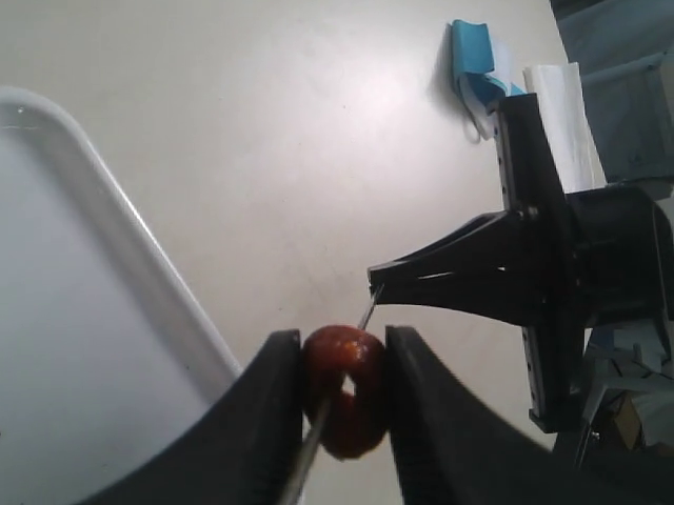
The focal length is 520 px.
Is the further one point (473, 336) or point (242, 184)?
point (473, 336)

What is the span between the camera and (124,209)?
0.236 meters

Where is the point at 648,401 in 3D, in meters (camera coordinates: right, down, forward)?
(1.601, 0.883, 2.680)

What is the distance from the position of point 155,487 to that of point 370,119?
35.5 centimetres

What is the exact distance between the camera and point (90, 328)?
0.738ft

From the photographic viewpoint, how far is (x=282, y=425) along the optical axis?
9.1 cm

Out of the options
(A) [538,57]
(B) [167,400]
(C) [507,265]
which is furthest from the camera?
(A) [538,57]

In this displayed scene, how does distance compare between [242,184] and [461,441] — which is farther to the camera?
[242,184]

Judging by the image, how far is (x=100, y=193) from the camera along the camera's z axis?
0.760 ft

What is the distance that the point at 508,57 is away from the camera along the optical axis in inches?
20.31

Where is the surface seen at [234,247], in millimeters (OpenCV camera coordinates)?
(-56, 10, 288)

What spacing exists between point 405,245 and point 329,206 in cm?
8.9

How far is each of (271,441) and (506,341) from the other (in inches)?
18.41

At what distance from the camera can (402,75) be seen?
435 mm

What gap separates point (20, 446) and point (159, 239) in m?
0.102

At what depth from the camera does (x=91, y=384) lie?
0.222 metres

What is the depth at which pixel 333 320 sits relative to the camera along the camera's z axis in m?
0.338
